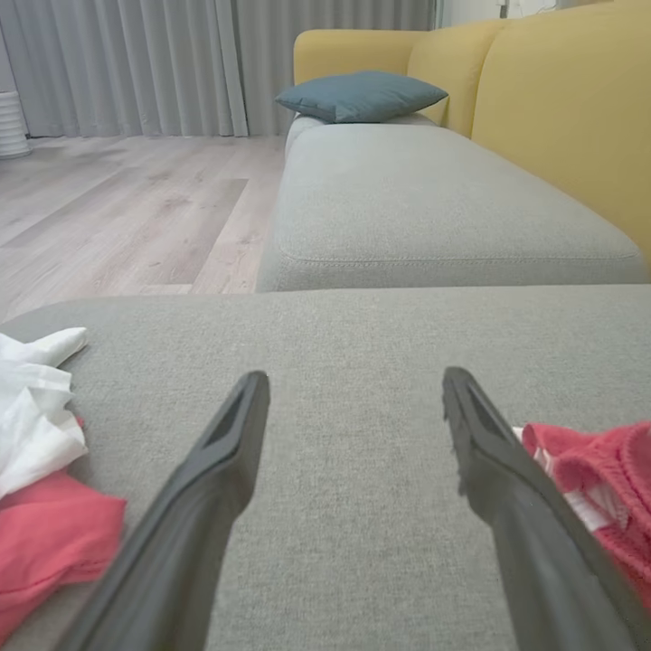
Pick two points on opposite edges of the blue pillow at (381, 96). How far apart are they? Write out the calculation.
Real span ~ 64.9 cm
Edges: (278, 96), (446, 96)
Span in the image = 446 - 278 = 168 px
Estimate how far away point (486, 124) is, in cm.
135.2
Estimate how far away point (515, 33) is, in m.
1.203
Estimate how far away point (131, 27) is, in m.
3.025
